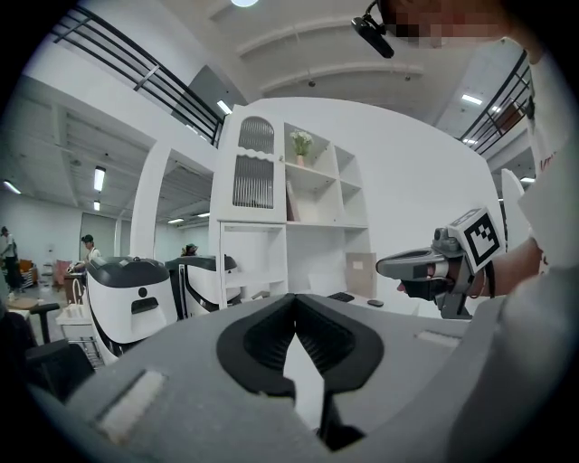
Roughly how far is the point at (363, 284) from the point at (311, 137) in the actual scene? Use cm. Reply in plain English.
Answer:
Close to 109.1 cm.
Can you tell me which is farther away, the point at (343, 259) or the point at (311, 137)? Reply in plain English.
Answer:
The point at (343, 259) sits farther back.
Could you estimate how far the point at (385, 164) is from the camera? Use cm. Reply in plain English.
Answer:
Its depth is about 88.5 cm.
Measure how far the point at (215, 130) and the point at (343, 259) are from each other. Use cm. Reply in plain English.
Answer:
Looks like 315.5 cm.
Tell me the distance from the camera to the point at (215, 130). Use cm. Reply in plain English.
Answer:
Close to 214.5 cm.
Is the camera more than 35 cm away from the point at (394, 139)?
Answer:
yes
How much distance lies between the point at (394, 139) and the point at (391, 132), point to point? Use cm. Reply in plain English.
Answer:
The distance is about 8.5 cm.
distance from camera to the point at (391, 132)? Use cm. Reply in plain English.
Answer:
Roughly 84.2 cm.
